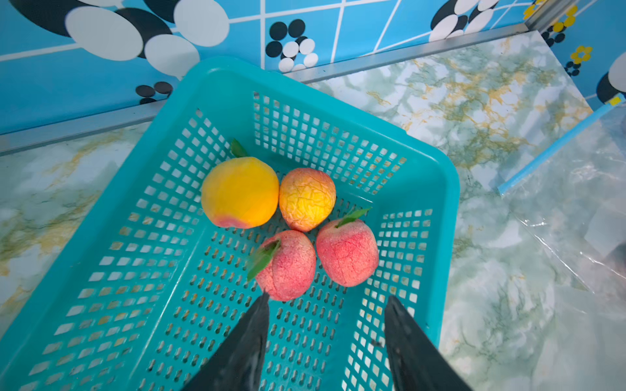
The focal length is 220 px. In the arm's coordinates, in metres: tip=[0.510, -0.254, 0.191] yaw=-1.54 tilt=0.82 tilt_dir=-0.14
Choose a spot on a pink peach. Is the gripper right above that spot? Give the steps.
Pink peach: at (286, 266)
Going straight down, the gripper lands at: (299, 284)
Gap right in the image ≈ -0.015 m
Gap up in the image ≈ 0.015 m
Image right, in the arm's axes = (cos(yaw), sin(yaw)) = (cos(-1.54), sin(-1.54)) = (0.031, -1.000)
Image up, in the arm's axes = (-sin(yaw), cos(yaw)) = (1.000, 0.031)
Move = gap right * image right + gap up * image up = -0.015 * (0.031, -1.000) + 0.015 * (1.000, 0.031) = (0.015, 0.015) m
Goal = tip + move = (0.510, -0.254) + (0.015, 0.015) = (0.525, -0.239) m
Length of the move = sqrt(0.015^2 + 0.015^2) = 0.021 m
Lined up (within 0.02 m)? 0.021 >= 0.02, so no
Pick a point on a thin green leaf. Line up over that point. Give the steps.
Thin green leaf: at (262, 259)
Going straight down, the gripper lands at: (299, 284)
Gap right in the image ≈ -0.036 m
Gap up in the image ≈ 0.021 m
Image right, in the arm's axes = (cos(yaw), sin(yaw)) = (cos(-1.54), sin(-1.54)) = (0.031, -1.000)
Image up, in the arm's axes = (-sin(yaw), cos(yaw)) = (1.000, 0.031)
Move = gap right * image right + gap up * image up = -0.036 * (0.031, -1.000) + 0.021 * (1.000, 0.031) = (0.020, 0.037) m
Goal = tip + move = (0.510, -0.254) + (0.020, 0.037) = (0.530, -0.217) m
Length of the move = sqrt(0.020^2 + 0.037^2) = 0.042 m
Already lined up (within 0.02 m)? 0.042 >= 0.02, so no
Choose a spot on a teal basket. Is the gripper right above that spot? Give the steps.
Teal basket: at (216, 71)
Going straight down, the gripper lands at: (299, 284)
Gap right in the image ≈ -0.087 m
Gap up in the image ≈ 0.174 m
Image right, in the arm's axes = (cos(yaw), sin(yaw)) = (cos(-1.54), sin(-1.54)) = (0.031, -1.000)
Image up, in the arm's axes = (-sin(yaw), cos(yaw)) = (1.000, 0.031)
Move = gap right * image right + gap up * image up = -0.087 * (0.031, -1.000) + 0.174 * (1.000, 0.031) = (0.171, 0.092) m
Goal = tip + move = (0.510, -0.254) + (0.171, 0.092) = (0.681, -0.162) m
Length of the move = sqrt(0.171^2 + 0.092^2) = 0.194 m
Lined up (within 0.02 m)? 0.194 >= 0.02, so no
